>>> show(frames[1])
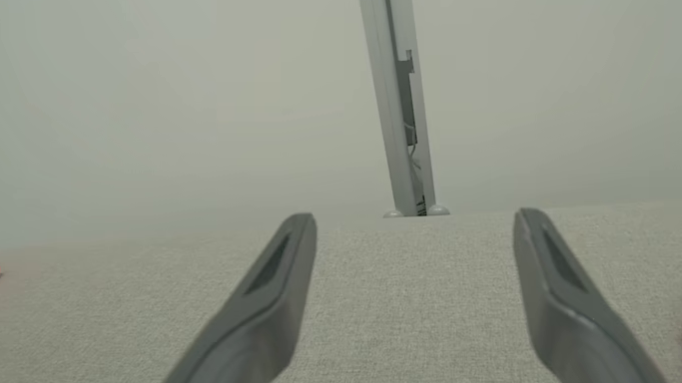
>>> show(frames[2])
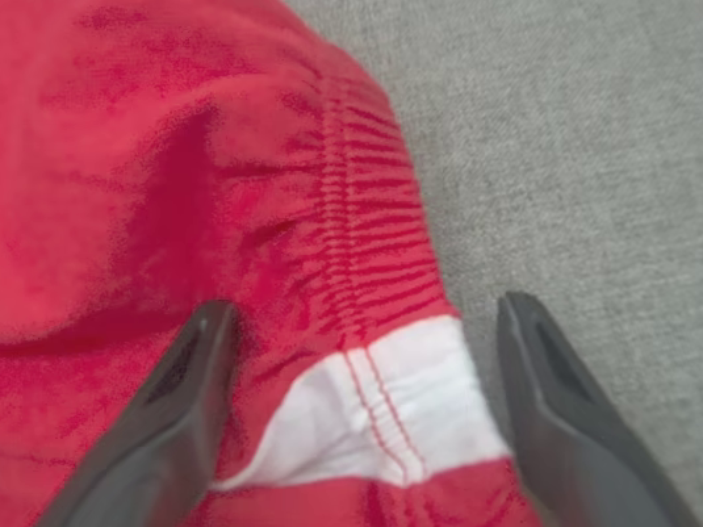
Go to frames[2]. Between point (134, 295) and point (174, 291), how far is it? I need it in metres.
0.006
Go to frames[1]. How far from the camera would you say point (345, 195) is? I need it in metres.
0.829
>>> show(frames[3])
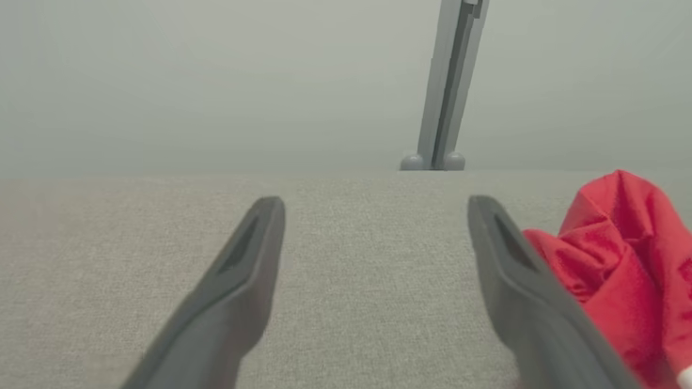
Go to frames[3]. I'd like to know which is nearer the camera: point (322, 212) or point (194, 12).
point (322, 212)
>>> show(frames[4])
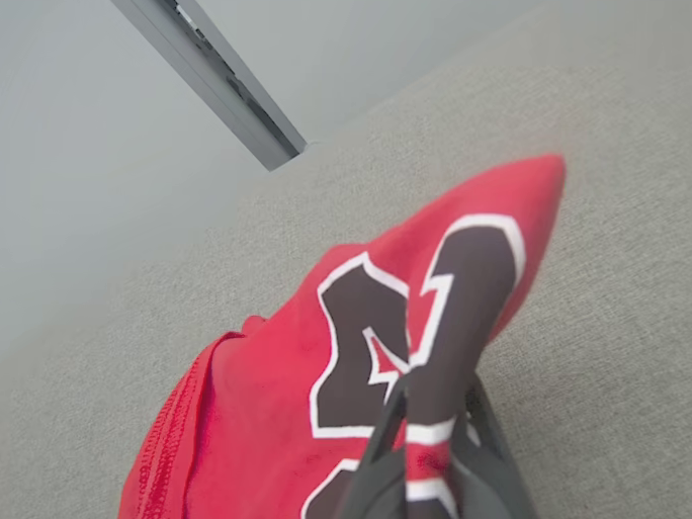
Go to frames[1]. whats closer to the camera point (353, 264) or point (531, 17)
point (353, 264)
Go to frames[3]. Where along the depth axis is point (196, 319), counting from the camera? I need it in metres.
0.074
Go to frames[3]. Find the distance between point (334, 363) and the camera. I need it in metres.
0.253
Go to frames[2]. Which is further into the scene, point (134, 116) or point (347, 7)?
point (347, 7)
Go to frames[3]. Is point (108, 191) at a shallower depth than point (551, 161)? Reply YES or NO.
YES.
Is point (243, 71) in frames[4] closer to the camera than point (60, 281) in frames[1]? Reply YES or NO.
NO.
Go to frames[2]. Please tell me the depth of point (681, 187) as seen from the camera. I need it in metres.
0.108
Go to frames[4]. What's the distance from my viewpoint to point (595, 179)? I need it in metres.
0.223
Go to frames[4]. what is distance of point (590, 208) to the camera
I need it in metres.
0.214
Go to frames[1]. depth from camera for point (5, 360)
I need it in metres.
0.396
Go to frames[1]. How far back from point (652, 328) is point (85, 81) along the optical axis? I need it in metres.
0.585
